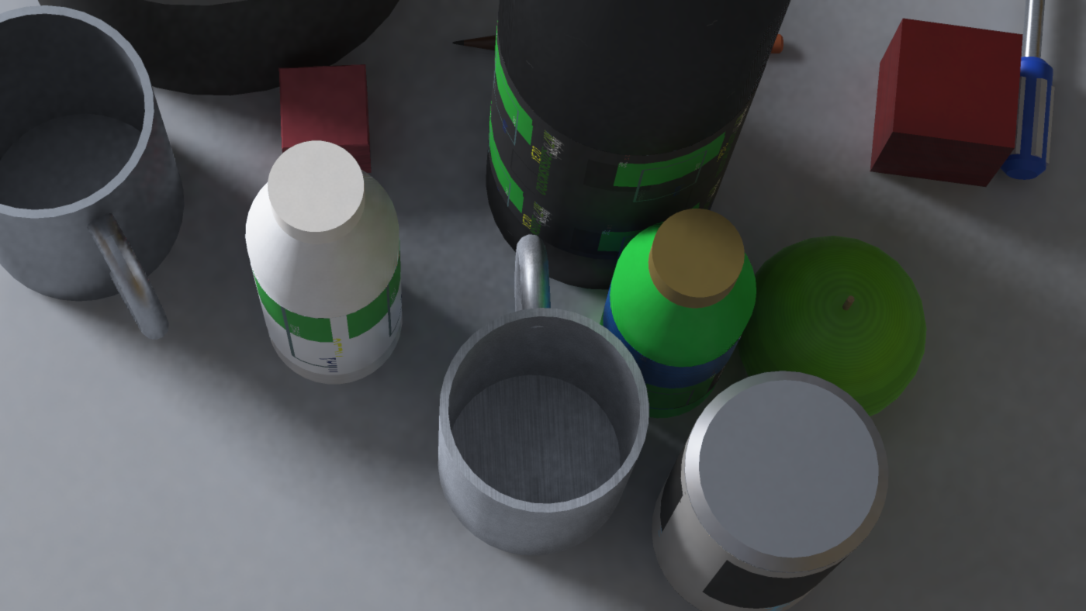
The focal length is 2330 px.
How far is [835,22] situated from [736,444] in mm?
240

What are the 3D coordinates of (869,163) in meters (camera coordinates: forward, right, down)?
(0.904, 0.127, -0.055)

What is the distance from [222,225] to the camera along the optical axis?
884mm

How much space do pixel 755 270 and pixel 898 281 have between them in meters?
0.073

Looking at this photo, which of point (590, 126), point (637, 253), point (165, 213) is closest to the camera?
point (590, 126)

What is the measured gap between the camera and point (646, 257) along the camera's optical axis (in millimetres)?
770

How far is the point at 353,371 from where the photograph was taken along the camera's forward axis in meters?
0.856

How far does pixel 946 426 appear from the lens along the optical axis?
0.877 m

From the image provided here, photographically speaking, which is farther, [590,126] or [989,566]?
[989,566]

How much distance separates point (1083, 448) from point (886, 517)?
81 millimetres

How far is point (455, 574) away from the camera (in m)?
0.853

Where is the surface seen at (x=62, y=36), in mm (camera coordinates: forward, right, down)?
(813, -168, -94)

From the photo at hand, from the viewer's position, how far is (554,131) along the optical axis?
0.738m

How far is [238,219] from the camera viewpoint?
88.5 cm

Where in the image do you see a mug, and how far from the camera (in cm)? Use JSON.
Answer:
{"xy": [539, 421], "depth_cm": 86.6}

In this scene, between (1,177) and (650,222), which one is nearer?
(650,222)

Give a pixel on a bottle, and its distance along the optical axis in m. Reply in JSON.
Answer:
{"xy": [681, 305], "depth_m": 0.758}

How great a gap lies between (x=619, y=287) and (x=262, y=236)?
12.2 centimetres

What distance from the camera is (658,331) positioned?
0.776 meters
